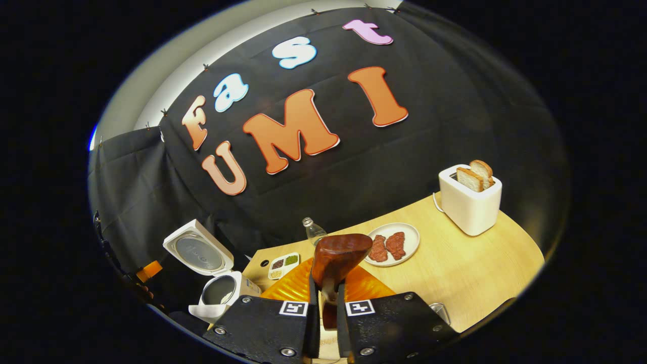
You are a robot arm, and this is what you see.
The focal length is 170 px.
Q1. What's the depth to the white plate near (412, 241)?
A1. 440 millimetres

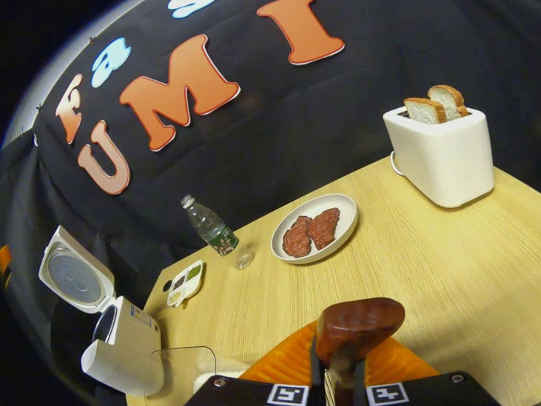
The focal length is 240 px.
Q2. What's the depth to the small bottle near (215, 234)?
A2. 515 millimetres

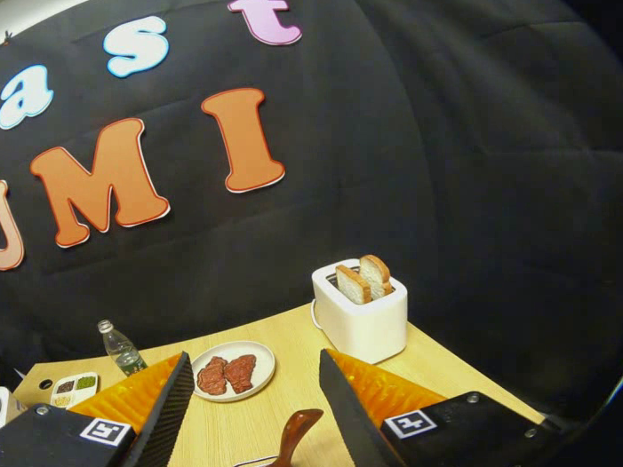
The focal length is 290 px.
Q3. What's the depth to the wooden table near (459, 375)?
A3. 395 millimetres

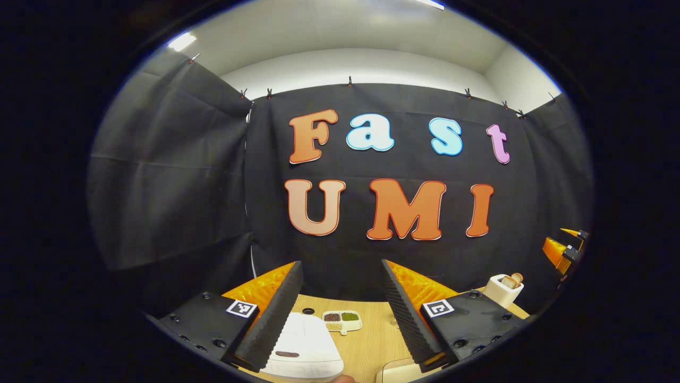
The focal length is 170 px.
Q4. What's the depth to the point at (305, 249)?
A4. 860 millimetres

